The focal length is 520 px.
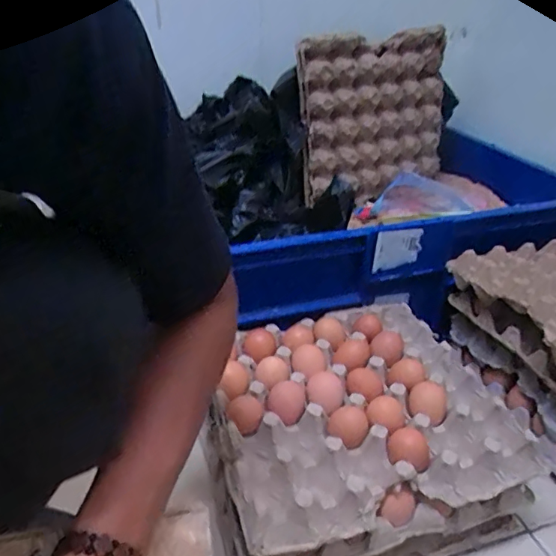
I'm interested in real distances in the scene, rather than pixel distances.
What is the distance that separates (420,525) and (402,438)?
0.080m

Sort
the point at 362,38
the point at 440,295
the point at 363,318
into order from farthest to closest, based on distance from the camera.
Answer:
the point at 362,38
the point at 440,295
the point at 363,318

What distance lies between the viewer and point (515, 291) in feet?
2.130

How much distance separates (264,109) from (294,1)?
0.814 feet

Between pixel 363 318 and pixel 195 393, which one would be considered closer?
pixel 195 393

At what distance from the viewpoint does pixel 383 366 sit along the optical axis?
0.618m

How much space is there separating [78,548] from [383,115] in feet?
2.823

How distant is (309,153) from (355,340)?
1.342 feet

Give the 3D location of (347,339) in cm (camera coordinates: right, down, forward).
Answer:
(8.7, 7.8, 66.0)

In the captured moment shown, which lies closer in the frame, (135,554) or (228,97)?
(135,554)

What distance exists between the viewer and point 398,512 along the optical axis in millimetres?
498

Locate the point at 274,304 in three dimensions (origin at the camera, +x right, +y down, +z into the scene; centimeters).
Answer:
(-0.5, 3.8, 74.1)

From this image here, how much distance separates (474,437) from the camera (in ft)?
1.758

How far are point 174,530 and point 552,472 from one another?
485 mm

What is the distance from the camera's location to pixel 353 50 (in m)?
0.887

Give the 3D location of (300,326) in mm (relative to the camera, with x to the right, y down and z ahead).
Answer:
(30, 63, 680)

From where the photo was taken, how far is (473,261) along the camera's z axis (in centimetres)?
72.6

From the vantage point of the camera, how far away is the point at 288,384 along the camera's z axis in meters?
0.579

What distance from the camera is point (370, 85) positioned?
2.982ft

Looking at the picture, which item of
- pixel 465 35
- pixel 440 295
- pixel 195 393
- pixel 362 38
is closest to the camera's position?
pixel 195 393

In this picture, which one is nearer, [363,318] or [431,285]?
[363,318]

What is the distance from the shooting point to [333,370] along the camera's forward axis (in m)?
0.608

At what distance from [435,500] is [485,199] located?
0.695m
